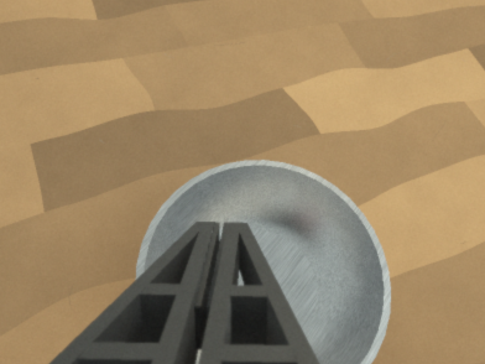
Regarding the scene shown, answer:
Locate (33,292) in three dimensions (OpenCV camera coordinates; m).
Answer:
(-0.090, 0.047, 0.183)

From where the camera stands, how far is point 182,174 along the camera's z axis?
21.9 centimetres

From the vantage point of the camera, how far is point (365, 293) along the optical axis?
177mm

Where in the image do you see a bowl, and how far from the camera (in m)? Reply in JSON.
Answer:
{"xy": [299, 252], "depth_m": 0.200}

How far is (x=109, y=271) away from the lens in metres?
0.19

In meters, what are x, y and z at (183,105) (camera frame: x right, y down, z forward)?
(-0.035, -0.046, 0.242)

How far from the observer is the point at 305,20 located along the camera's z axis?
295 millimetres

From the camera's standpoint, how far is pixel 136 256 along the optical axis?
19.5cm

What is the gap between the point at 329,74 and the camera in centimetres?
26.9

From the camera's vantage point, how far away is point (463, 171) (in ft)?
0.79

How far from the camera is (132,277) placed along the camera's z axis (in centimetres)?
19.1
